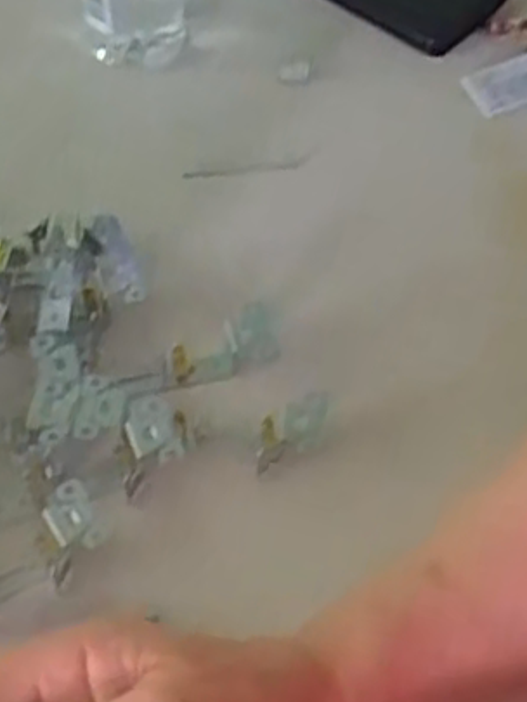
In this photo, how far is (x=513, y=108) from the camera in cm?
60.7

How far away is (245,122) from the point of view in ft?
1.956

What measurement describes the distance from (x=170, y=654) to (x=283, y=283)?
25.9cm

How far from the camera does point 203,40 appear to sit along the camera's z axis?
0.636m

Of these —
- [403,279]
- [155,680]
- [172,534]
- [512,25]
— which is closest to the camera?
[155,680]

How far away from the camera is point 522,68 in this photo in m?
0.616

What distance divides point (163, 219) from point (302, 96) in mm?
104

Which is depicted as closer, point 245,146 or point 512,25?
point 245,146

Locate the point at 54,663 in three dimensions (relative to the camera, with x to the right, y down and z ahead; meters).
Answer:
(-0.067, 0.099, 0.326)

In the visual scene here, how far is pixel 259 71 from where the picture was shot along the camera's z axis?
617 millimetres

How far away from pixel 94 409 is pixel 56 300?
0.063m

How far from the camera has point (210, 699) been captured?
31.0cm

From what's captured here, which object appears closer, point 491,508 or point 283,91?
point 491,508

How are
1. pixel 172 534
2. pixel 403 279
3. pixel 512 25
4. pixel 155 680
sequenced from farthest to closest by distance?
pixel 512 25
pixel 403 279
pixel 172 534
pixel 155 680

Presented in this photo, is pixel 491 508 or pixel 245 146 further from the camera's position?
pixel 245 146

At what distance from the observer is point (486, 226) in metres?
0.564

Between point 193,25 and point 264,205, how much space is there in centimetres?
13.7

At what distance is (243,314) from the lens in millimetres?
489

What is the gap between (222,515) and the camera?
43.9cm

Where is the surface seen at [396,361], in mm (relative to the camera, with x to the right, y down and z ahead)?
(69, 6, 552)

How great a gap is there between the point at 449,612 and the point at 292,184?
27.9 cm

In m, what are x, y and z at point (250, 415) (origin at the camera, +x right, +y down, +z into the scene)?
(-0.007, 0.033, 0.539)

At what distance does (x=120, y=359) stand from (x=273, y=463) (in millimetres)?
92
